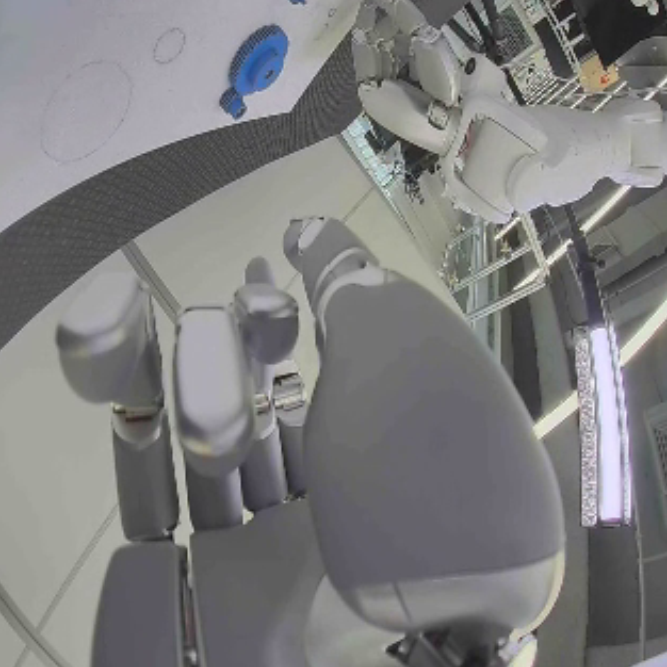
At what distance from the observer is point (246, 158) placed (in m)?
0.417

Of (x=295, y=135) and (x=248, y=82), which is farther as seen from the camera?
(x=295, y=135)

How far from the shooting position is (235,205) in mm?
980

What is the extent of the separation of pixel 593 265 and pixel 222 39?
30.82 inches

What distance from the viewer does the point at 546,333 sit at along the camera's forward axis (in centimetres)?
209.4

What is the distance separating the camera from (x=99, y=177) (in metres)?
0.176

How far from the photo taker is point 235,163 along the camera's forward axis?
0.395m

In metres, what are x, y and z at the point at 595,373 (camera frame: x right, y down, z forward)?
(0.564, 0.074, 0.462)

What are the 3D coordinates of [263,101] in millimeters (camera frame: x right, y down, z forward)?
(-86, -225, 299)

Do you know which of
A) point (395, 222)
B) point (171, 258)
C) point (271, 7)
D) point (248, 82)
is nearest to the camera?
point (271, 7)

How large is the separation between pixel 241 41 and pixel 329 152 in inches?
39.76

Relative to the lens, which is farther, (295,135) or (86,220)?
(295,135)

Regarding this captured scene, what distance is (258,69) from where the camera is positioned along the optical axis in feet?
0.681

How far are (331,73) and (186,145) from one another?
0.830 ft

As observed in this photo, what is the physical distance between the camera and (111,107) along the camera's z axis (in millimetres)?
135

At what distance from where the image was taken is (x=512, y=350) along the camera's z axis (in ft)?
7.417

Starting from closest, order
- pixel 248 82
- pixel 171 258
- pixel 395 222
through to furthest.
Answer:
1. pixel 248 82
2. pixel 171 258
3. pixel 395 222

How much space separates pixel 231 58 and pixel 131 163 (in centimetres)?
11.4

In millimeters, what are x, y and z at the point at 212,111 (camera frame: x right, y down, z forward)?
(-121, -175, 237)

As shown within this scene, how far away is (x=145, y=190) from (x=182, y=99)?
0.330 feet

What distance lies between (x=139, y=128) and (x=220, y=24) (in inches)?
3.56

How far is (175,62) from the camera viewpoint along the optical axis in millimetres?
151
